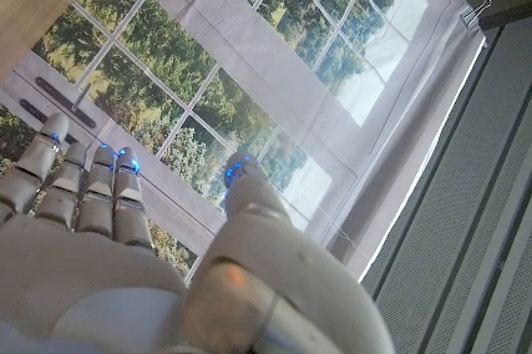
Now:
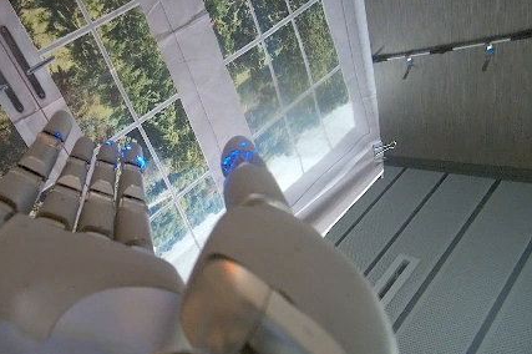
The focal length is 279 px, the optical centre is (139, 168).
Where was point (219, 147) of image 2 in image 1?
[281, 98]
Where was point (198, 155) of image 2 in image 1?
[261, 115]
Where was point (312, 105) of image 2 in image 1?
[367, 6]
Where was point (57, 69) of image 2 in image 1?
[97, 93]
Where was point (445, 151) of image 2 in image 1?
out of view
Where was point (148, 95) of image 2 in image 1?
[189, 78]
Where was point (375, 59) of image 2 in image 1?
out of view
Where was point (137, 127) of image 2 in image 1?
[190, 115]
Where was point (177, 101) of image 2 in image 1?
[220, 70]
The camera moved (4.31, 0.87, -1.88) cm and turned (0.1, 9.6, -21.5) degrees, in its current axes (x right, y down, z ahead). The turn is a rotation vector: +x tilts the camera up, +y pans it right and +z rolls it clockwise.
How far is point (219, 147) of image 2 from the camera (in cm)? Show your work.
Match in image 1: (281, 98)
Lens distortion: small, but non-square pixels can throw off triangulation
Estimated depth ≈ 69.4 cm
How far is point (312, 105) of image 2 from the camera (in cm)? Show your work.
Match in image 1: (367, 6)
Lens distortion: small, but non-square pixels can throw off triangulation
Estimated depth ≈ 80.2 cm
